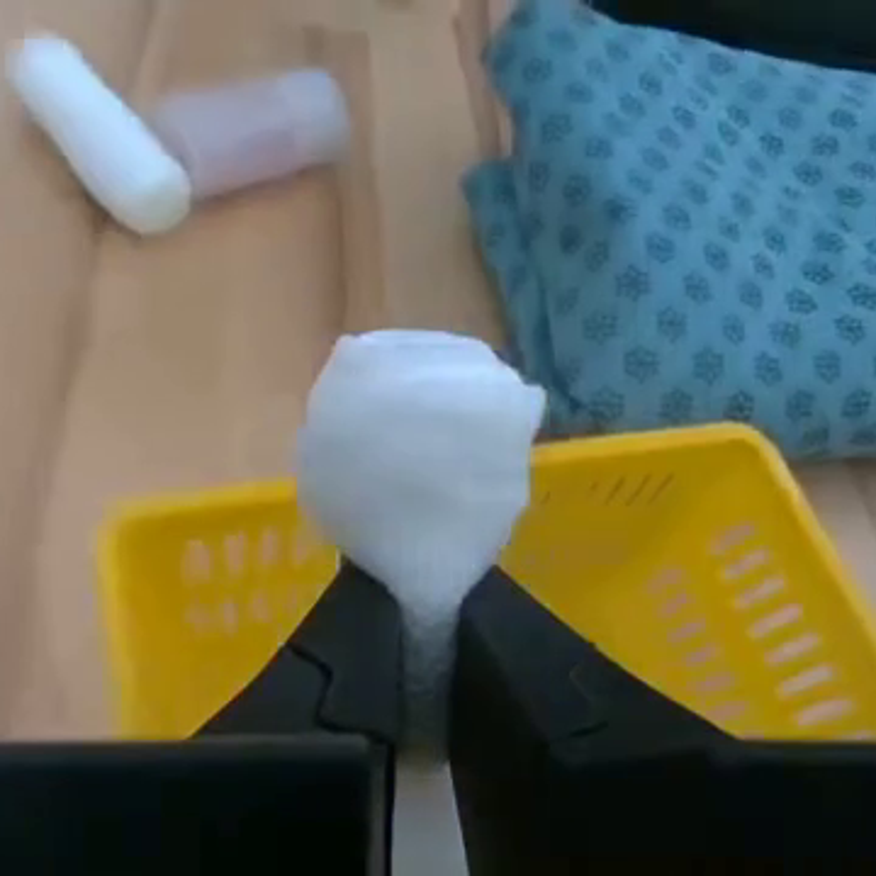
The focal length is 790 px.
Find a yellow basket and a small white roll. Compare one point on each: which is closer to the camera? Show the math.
Yellow basket: at (672, 551), depth ~ 20.3 cm
Small white roll: at (130, 173), depth ~ 24.6 cm
Comparison: 20.3 < 24.6
Closer to the camera: yellow basket
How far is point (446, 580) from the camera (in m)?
0.093
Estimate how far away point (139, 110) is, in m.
0.292
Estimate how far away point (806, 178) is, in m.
0.261
